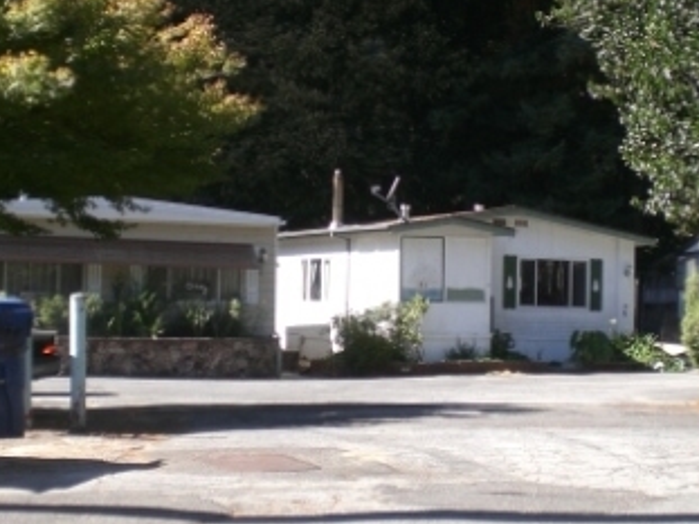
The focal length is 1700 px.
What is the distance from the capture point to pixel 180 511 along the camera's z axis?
1145 cm

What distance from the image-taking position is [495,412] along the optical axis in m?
19.1

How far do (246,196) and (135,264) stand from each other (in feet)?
36.8

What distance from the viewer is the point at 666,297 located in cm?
5155

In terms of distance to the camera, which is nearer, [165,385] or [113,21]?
[113,21]

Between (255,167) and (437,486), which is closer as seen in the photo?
(437,486)

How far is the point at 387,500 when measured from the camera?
11873mm

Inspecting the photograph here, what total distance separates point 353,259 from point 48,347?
12911 mm

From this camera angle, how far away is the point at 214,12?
141 feet

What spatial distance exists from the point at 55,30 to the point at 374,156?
26237 mm

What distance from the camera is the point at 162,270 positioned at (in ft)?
112

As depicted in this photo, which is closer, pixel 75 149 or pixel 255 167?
pixel 75 149

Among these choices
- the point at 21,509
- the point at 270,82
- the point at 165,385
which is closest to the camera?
the point at 21,509

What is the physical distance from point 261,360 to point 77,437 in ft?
51.7

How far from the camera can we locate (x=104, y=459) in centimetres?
1442

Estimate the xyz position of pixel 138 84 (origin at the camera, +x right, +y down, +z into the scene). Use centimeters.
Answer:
(-220, -185, 1794)

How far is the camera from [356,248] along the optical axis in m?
36.4

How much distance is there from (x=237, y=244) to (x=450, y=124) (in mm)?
11802

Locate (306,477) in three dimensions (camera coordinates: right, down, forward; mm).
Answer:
(-324, 1650, 13078)

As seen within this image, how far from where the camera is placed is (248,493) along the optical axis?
12.3 metres

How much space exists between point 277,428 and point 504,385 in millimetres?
9861

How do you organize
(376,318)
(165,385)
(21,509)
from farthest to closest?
(376,318) → (165,385) → (21,509)

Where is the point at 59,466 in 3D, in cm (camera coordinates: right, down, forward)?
(-234, 166, 1400)
